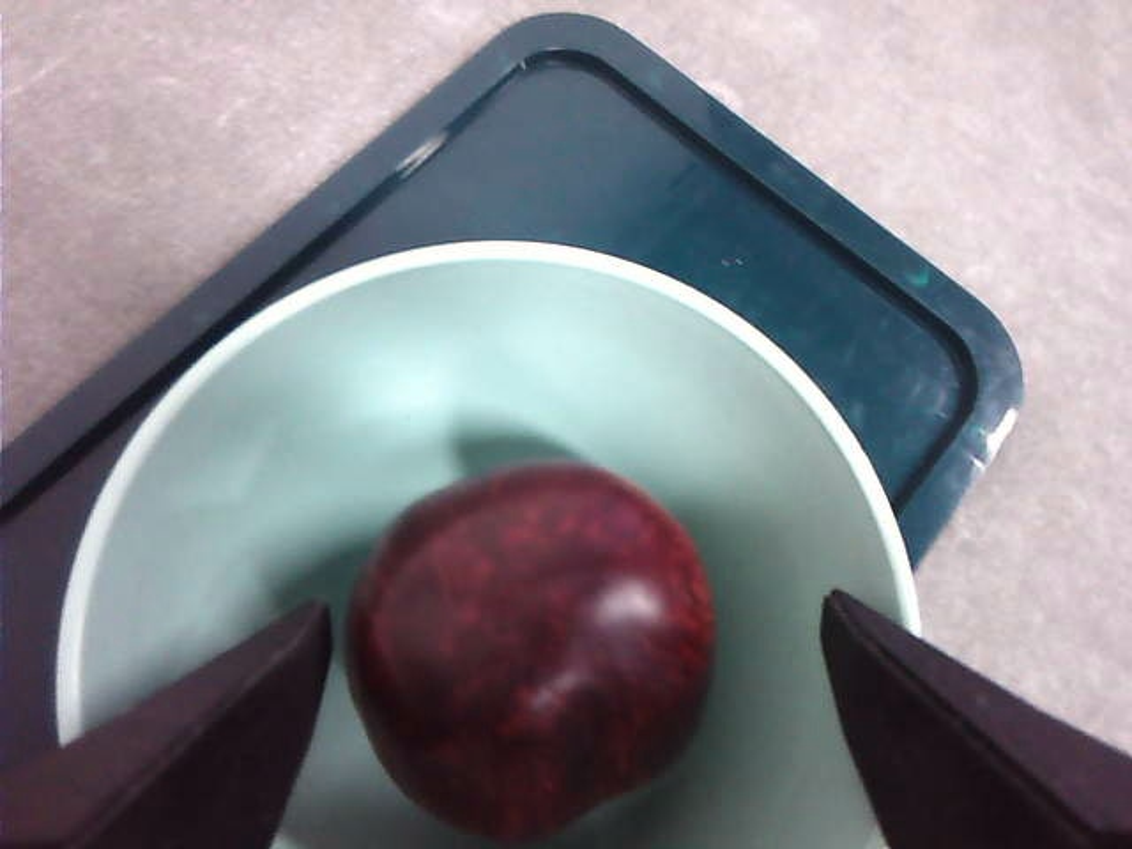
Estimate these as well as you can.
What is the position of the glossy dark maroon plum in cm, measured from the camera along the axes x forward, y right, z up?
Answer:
(10.8, -0.6, -3.3)
